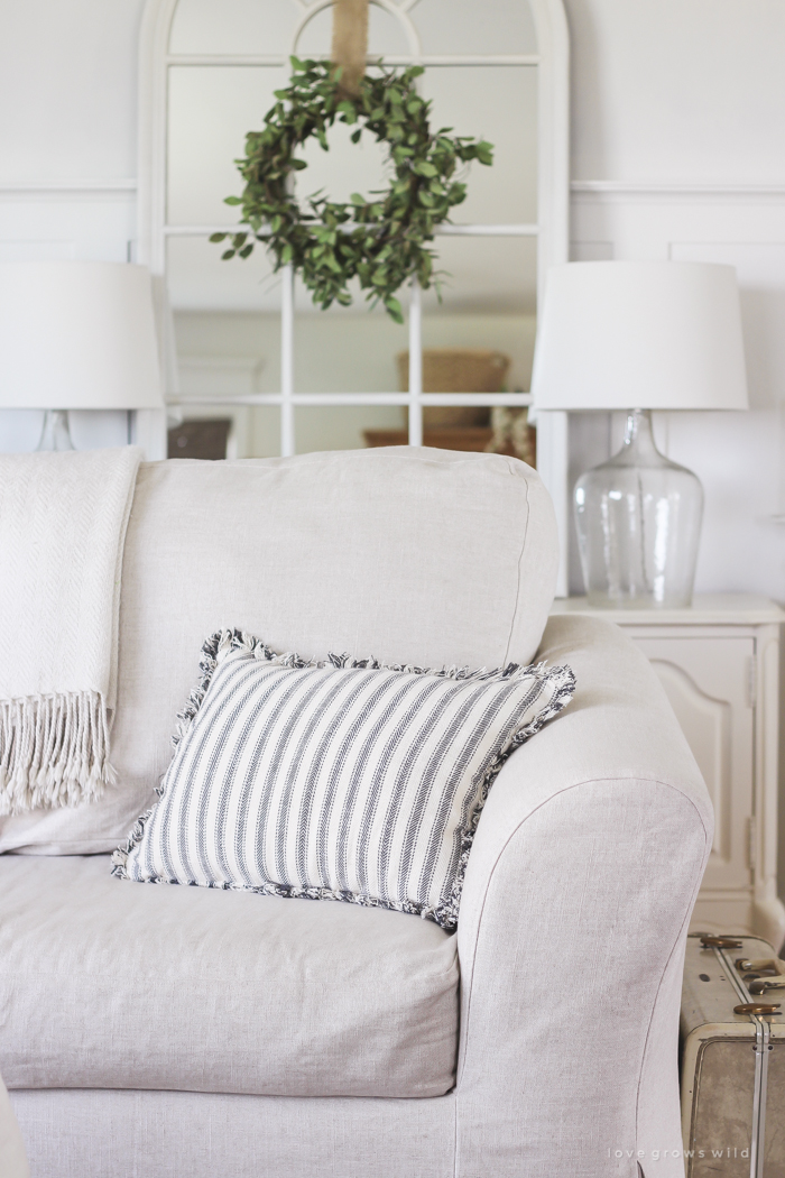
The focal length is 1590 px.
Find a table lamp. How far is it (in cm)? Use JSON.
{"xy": [638, 377], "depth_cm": 259.0}
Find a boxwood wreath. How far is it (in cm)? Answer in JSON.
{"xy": [358, 222], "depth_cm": 284.3}
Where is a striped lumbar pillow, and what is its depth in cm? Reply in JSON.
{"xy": [334, 775], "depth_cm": 184.7}
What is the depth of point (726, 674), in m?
2.576
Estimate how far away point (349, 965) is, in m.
1.735
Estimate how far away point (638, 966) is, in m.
1.689
